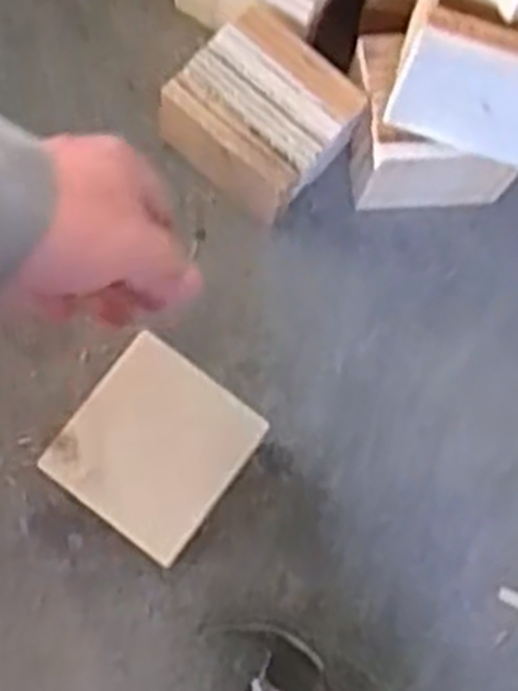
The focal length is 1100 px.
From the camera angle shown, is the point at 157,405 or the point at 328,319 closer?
the point at 157,405

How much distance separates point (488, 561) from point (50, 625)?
0.260 m

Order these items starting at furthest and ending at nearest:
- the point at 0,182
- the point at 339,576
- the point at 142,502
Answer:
the point at 339,576, the point at 142,502, the point at 0,182

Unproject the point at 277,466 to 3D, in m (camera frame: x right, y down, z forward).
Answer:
(0.011, 0.072, 0.671)

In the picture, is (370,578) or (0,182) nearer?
(0,182)

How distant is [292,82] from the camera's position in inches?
24.70

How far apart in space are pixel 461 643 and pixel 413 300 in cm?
20.5

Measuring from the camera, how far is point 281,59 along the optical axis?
0.629 m

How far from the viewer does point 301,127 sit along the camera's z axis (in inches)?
24.58

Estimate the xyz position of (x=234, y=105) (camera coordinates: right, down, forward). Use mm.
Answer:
(-14, -139, 625)

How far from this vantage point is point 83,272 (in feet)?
1.465

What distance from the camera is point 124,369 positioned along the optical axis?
23.13 inches

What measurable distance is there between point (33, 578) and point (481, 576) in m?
0.264

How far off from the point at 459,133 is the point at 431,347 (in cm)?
14.5

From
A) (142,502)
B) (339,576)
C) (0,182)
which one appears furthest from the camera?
(339,576)

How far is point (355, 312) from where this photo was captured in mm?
693

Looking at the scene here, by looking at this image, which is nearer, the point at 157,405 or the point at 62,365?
the point at 157,405

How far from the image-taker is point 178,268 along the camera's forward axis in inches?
18.98

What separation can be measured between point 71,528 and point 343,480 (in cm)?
16.4

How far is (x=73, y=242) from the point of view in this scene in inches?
17.19

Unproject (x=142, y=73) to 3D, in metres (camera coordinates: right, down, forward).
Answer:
(-0.078, -0.182, 0.718)

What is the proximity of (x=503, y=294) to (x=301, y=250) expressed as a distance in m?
0.131

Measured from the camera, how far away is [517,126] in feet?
1.915
